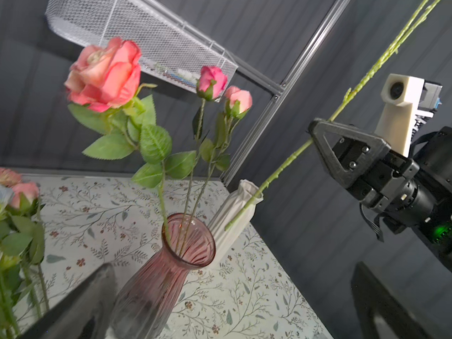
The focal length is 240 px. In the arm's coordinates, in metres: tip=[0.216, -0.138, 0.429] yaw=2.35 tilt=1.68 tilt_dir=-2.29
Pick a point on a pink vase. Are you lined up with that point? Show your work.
Pink vase: pixel (149, 294)
Spot straight below the gripper: below the image
Offset right in the image ≈ 0.024 m
Offset up in the image ≈ 0.219 m
Image right, in the arm's axes = (cos(yaw), sin(yaw)) = (cos(2.35), sin(2.35)) = (-0.703, 0.711)
Image up, in the arm's axes = (-sin(yaw), cos(yaw)) = (-0.711, -0.703)
Move = offset right · image right + offset up · image up = 0.024 · (-0.703, 0.711) + 0.219 · (-0.711, -0.703) = (-0.173, -0.137) m
Goal = tip + move = (0.216, -0.138) + (-0.173, -0.137) = (0.043, -0.275) m
Length of the move = √((-0.173)² + (-0.137)²) = 0.221 m
Lined up (within 0.02 m)? 0.221 ≥ 0.02, so no
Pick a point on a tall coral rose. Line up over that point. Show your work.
Tall coral rose: pixel (102, 83)
Spot straight below the gripper: below the image
Offset right in the image ≈ -0.127 m
Offset up in the image ≈ 0.148 m
Image right, in the arm's axes = (cos(yaw), sin(yaw)) = (cos(2.35), sin(2.35)) = (-0.703, 0.711)
Image up, in the arm's axes = (-sin(yaw), cos(yaw)) = (-0.711, -0.703)
Move = offset right · image right + offset up · image up = -0.127 · (-0.703, 0.711) + 0.148 · (-0.711, -0.703) = (-0.016, -0.194) m
Goal = tip + move = (0.216, -0.138) + (-0.016, -0.194) = (0.200, -0.332) m
Length of the move = √((-0.016)² + (-0.194)²) = 0.195 m
Lined up before moving (within 0.02 m)? 0.195 ≥ 0.02, so no
